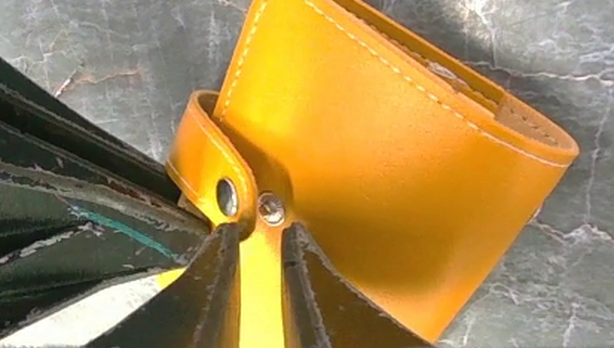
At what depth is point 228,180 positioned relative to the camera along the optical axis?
15.0 centimetres

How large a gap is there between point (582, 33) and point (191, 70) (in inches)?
4.05

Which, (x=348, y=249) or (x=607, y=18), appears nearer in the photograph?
(x=607, y=18)

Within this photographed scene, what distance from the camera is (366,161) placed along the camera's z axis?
0.135m

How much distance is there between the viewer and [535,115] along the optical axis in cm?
13.1

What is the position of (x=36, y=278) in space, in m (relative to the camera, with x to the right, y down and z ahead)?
(-0.065, 0.025, 0.151)

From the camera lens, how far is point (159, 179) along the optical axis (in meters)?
0.164

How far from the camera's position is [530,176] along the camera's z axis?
4.74 inches

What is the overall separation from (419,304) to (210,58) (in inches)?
3.45

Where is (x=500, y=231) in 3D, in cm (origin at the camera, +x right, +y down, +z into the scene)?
(3.7, 1.1, 12.8)

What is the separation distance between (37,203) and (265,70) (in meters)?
0.058

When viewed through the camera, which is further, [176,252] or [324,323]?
[176,252]

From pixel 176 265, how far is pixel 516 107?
0.092 m

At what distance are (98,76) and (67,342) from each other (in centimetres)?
11.2

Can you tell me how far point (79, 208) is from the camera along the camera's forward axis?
5.60 inches

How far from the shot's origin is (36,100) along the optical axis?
0.145 metres

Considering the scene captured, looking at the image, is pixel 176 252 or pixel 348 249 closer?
pixel 348 249

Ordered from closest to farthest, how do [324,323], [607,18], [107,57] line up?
[324,323]
[607,18]
[107,57]

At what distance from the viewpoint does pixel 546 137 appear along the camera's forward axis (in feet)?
0.406

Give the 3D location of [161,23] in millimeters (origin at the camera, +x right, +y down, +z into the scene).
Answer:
(-43, -44, 184)

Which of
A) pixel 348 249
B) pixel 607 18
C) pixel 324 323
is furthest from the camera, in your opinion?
pixel 348 249

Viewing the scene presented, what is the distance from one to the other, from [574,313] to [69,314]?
0.183m

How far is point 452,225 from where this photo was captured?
129 millimetres
